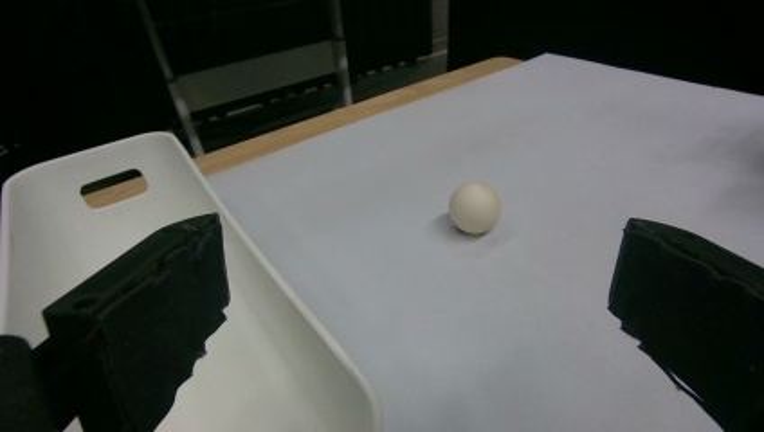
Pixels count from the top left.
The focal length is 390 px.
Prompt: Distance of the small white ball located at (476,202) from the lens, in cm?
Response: It's 29.3 cm away.

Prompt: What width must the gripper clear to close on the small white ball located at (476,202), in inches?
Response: I'd estimate 1.5 in.

